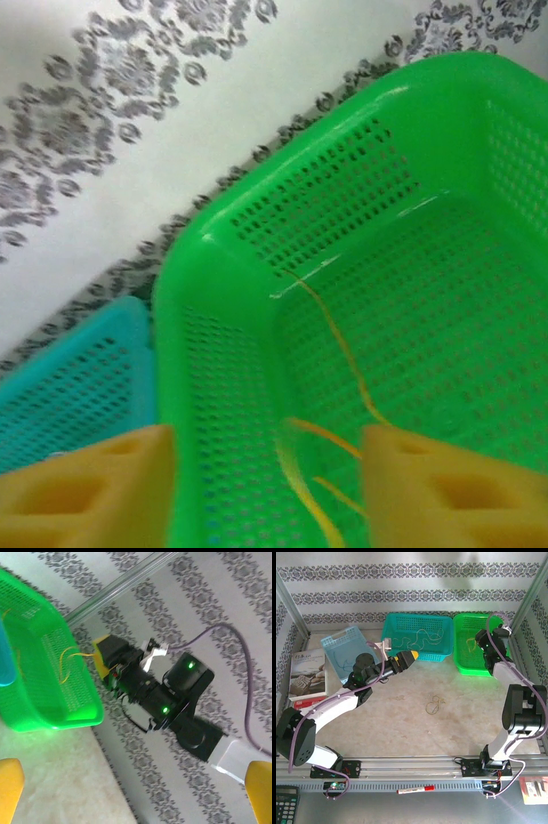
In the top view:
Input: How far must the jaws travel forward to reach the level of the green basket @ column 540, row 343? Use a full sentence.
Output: Along the gripper's pointing direction, the green basket @ column 540, row 343 lies ahead of the fingertips by 13.9 centimeters.
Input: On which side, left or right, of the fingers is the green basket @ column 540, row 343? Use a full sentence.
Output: The green basket @ column 540, row 343 is positioned to the gripper's right.
